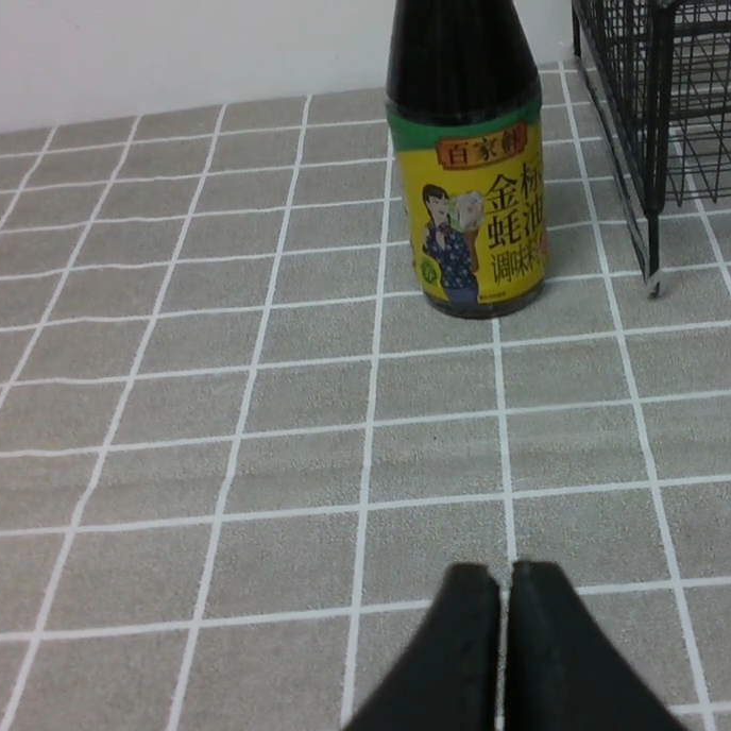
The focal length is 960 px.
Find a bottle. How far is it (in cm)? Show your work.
Position in the image: (472, 182)
Opposite edges: (395, 160), (542, 155)
Size in pixels = sqrt((542 - 395)^2 + (160 - 155)^2) = 147 px
Physical size: about 5.4 cm
Depth = focal length * physical size / size in pixels = 960 * 5.4 / 147 = 35.3 cm
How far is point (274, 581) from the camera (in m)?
0.301
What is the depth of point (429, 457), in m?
0.335
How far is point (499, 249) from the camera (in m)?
0.368
